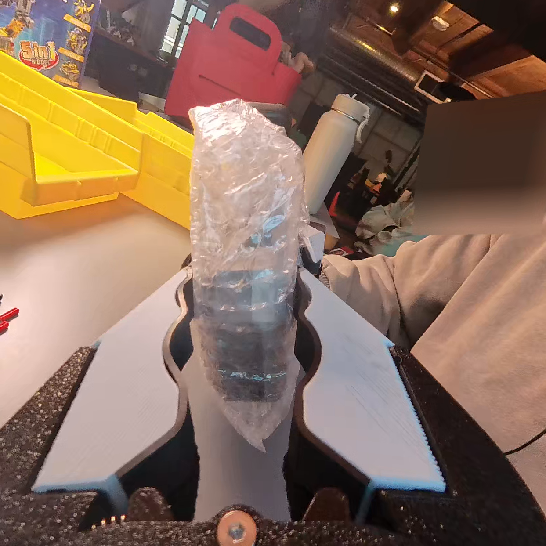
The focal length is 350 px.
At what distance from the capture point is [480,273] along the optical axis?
14.76 inches

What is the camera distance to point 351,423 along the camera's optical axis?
0.236ft

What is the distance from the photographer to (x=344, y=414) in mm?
74

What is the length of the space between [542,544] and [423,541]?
1.9 cm

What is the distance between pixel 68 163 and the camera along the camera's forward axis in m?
0.516

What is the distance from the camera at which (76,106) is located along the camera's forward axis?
500 mm

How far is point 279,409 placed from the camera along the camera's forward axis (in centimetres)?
14.4

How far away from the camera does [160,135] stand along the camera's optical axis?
0.706m

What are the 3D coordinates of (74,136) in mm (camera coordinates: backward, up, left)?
(-506, 190, 284)

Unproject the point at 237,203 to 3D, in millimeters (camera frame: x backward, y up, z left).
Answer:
(-118, 22, 12)

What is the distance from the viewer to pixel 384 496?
0.059 m

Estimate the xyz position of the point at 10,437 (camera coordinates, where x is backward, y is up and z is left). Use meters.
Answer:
(-0.063, -0.033, 0.052)

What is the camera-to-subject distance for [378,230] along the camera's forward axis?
3.442m

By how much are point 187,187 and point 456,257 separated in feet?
1.212
